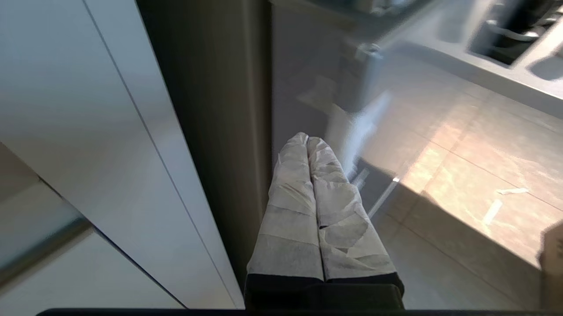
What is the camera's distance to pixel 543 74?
61.7 cm

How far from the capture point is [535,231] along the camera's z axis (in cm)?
124.2

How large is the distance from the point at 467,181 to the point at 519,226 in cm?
28.0

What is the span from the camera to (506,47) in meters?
0.66

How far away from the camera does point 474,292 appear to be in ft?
3.60

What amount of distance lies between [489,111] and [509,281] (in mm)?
1010

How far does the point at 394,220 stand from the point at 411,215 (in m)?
0.09

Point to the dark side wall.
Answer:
(211, 109)

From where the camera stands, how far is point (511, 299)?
3.533 ft

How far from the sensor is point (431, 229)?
1.26m

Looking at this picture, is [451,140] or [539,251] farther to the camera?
[451,140]

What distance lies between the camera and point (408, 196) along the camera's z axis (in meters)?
1.36

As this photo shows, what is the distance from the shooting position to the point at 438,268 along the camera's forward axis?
1.16 m

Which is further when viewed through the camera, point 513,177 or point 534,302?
point 513,177

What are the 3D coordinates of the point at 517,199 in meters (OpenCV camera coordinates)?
(1.114, 0.179, 1.340)

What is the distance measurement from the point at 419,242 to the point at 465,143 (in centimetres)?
68.5

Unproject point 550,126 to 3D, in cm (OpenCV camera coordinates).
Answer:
(151.4, -19.5, 160.0)

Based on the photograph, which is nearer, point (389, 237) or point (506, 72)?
point (506, 72)
